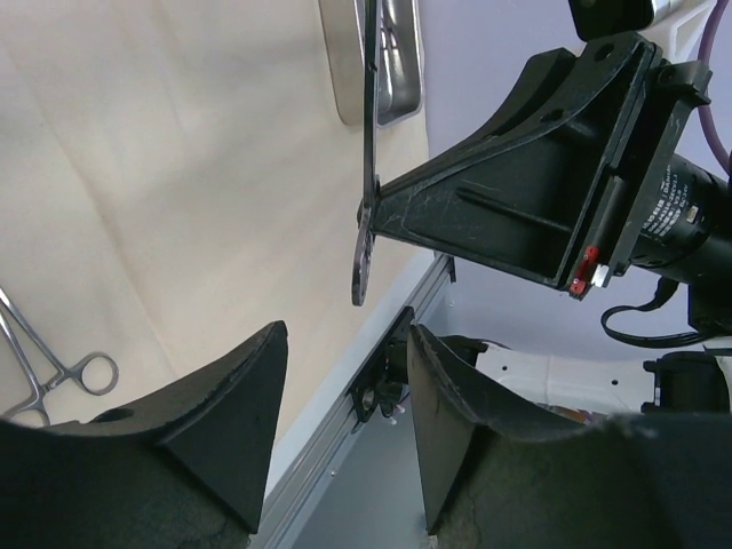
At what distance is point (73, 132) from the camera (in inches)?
10.19

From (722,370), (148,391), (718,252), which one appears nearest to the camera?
(718,252)

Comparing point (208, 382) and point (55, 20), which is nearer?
point (208, 382)

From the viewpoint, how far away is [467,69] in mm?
696

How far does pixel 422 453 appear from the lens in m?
0.114

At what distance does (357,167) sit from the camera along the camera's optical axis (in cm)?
54.4

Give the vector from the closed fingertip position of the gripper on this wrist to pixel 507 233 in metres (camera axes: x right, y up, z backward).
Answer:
(0.062, 0.035, -0.030)

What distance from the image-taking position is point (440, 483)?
8.8cm

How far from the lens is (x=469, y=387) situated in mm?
91

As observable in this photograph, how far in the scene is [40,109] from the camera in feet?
0.798

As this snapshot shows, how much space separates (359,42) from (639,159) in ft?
1.197

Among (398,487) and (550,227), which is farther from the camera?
(398,487)

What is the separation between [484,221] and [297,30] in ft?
1.143

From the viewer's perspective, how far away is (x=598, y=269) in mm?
176

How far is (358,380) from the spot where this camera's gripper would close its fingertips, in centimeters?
45.7

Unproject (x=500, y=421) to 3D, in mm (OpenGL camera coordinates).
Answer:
(22, -22, -71)

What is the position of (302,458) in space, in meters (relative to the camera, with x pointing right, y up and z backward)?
(-0.068, -0.198, -0.498)

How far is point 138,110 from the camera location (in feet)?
0.960

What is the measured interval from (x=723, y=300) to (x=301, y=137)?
36.2 centimetres

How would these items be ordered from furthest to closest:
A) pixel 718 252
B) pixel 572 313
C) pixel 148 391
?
pixel 572 313 > pixel 148 391 > pixel 718 252

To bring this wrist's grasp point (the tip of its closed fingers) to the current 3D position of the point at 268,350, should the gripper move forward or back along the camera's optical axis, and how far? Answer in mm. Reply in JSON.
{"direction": "back", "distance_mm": 29}

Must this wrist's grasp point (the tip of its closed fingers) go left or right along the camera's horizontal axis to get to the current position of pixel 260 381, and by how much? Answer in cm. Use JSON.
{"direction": "left", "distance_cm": 2.1}

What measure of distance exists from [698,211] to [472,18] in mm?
579

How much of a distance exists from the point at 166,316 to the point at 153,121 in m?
0.135

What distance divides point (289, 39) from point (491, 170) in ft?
1.079

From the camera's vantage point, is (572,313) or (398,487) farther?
(572,313)

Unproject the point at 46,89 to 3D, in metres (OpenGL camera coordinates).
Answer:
(-0.175, 0.105, -0.245)
